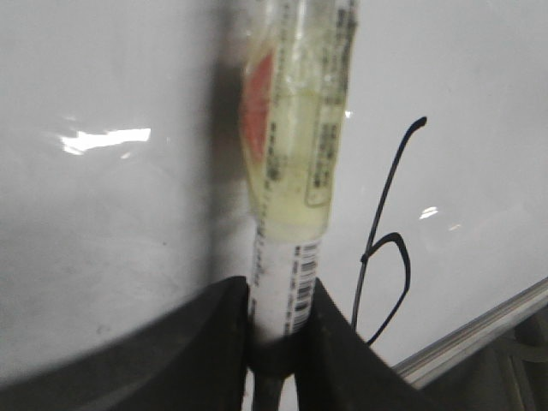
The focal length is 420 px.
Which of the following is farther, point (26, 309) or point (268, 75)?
point (26, 309)

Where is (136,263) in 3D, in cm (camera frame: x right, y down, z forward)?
(-4.2, 2.3, 12.9)

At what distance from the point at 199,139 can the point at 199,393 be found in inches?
3.17

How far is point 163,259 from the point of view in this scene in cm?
13.5

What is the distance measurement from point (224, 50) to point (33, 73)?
5.2 cm

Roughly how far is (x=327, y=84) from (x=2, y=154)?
7.9cm

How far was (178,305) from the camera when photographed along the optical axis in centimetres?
14.4

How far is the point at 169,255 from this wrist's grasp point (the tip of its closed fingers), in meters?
0.04

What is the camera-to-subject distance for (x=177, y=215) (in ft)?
0.43

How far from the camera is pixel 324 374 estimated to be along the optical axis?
0.07 metres

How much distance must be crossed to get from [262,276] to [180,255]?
0.05m

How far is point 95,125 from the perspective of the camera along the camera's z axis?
0.11m

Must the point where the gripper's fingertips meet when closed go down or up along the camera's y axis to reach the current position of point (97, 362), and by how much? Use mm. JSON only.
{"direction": "down", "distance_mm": 20}

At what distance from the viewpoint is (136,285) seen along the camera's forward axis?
5.15 inches

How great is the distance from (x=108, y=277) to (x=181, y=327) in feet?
0.11

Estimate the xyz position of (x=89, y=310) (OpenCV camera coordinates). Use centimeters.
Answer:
(-5.4, 3.6, 12.4)

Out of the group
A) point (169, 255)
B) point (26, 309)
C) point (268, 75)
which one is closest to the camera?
point (268, 75)

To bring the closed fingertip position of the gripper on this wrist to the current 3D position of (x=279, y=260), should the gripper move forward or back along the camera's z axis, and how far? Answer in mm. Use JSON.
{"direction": "back", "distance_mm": 25}

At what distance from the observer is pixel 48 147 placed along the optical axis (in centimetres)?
10.7

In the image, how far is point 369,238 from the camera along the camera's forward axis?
0.18 meters

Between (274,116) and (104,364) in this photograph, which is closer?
(274,116)

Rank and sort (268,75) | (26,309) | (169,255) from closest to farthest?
1. (268,75)
2. (26,309)
3. (169,255)

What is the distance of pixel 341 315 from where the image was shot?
9.2 centimetres

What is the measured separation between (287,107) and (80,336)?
9.4 cm

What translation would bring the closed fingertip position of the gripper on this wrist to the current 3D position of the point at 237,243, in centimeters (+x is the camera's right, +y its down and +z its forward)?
(-1.3, -1.4, 3.2)

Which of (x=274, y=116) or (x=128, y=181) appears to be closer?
(x=274, y=116)

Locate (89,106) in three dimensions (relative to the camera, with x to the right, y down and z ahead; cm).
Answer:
(-4.8, -2.1, 10.9)
